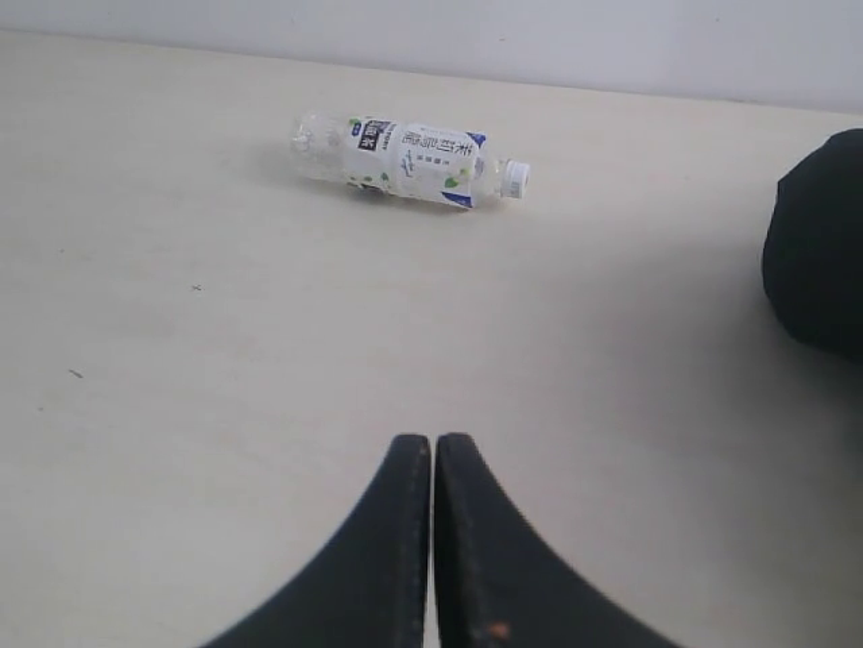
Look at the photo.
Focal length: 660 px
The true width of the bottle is 6.1 centimetres.
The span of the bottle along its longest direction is 21.3 centimetres.
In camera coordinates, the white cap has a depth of 55.4 centimetres.
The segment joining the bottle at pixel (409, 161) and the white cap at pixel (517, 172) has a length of 9.1 centimetres.
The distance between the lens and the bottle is 55.8 centimetres.
